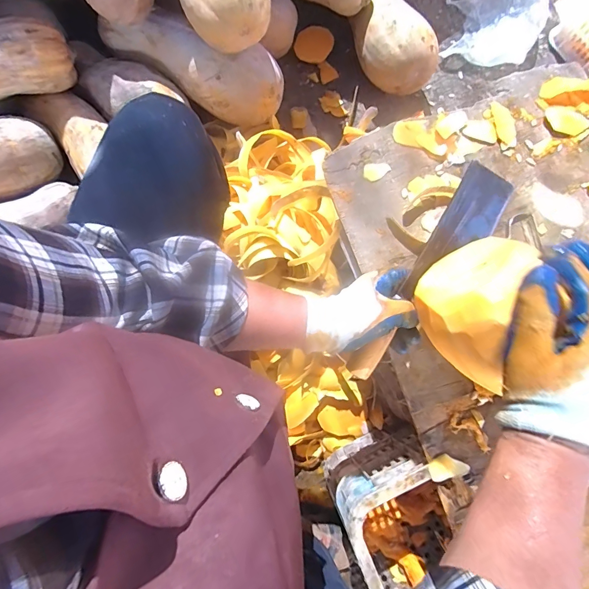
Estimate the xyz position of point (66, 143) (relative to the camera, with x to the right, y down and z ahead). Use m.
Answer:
(-0.468, -0.310, 0.746)

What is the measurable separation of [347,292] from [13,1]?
0.933 metres

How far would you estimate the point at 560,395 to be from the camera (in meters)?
0.251

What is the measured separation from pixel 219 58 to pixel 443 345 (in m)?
0.681

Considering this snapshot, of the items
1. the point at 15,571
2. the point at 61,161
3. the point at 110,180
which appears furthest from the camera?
the point at 61,161

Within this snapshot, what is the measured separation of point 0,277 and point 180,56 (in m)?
0.763

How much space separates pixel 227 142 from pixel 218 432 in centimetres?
75.3

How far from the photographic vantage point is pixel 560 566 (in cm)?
22.7

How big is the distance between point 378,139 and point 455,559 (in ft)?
1.705

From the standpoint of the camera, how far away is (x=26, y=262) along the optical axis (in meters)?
0.197

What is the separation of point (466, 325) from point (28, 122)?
86.6 centimetres

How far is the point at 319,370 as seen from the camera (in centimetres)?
69.2

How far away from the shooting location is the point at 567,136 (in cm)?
56.8

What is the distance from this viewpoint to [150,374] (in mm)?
204

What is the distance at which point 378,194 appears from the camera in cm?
54.0

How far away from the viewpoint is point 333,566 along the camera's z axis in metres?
0.585

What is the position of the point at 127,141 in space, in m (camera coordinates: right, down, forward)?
(-0.166, -0.152, 0.362)

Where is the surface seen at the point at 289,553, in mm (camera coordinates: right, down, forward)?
(-3, 164, 237)

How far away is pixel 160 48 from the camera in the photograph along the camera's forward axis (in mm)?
764

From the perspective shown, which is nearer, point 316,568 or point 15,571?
point 15,571

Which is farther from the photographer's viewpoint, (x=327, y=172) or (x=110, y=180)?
(x=327, y=172)

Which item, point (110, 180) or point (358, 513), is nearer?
point (110, 180)

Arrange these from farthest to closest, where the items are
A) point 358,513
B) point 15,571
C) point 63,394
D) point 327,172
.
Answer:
1. point 327,172
2. point 358,513
3. point 63,394
4. point 15,571
